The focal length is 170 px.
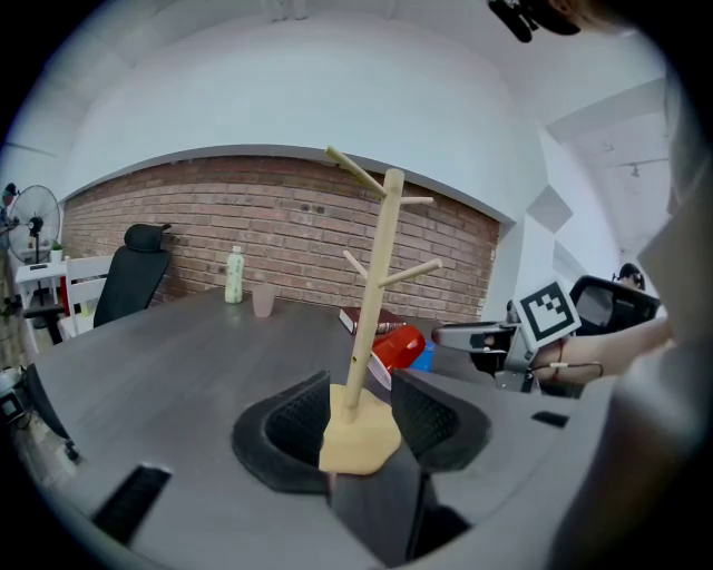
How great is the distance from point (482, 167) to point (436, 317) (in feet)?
2.854

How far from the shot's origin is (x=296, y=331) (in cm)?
48.6

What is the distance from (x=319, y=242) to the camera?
0.763m

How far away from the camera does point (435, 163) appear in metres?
0.630

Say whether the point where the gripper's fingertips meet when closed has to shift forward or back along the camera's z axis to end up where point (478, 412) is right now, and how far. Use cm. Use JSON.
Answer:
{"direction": "back", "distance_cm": 6.6}

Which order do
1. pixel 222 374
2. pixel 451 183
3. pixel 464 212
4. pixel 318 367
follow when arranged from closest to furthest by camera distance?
pixel 222 374 < pixel 318 367 < pixel 451 183 < pixel 464 212

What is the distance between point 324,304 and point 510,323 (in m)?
0.737

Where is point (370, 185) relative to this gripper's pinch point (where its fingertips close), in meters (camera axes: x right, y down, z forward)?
(0.004, -0.149, 0.037)

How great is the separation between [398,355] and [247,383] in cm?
26.3

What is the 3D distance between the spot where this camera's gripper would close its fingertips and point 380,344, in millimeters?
112

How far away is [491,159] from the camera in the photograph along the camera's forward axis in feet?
2.125

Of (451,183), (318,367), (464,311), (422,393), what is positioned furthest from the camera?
(464,311)

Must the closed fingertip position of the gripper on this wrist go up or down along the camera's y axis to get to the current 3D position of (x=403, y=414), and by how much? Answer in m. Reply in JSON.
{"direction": "down", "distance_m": 0.020}

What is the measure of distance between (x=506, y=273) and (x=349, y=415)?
109.2 cm

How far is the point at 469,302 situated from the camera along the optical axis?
911 mm

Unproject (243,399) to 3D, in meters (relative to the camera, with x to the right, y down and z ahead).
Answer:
(-0.183, 0.182, 0.206)

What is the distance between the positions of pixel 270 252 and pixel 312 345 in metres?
0.540

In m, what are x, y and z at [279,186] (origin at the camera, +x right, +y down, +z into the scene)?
(-0.381, -0.477, 0.698)

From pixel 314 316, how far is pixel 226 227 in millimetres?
644

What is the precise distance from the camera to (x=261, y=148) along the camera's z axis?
56.6cm

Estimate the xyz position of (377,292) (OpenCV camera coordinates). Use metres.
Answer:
(0.020, 0.008, 0.176)

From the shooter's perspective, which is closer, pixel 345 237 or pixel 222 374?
pixel 222 374

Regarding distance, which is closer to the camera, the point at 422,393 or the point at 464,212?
the point at 422,393

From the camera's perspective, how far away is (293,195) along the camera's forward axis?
2.345 feet

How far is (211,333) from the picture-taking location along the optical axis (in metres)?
0.343

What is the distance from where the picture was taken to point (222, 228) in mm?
689

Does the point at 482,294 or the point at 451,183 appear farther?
the point at 482,294
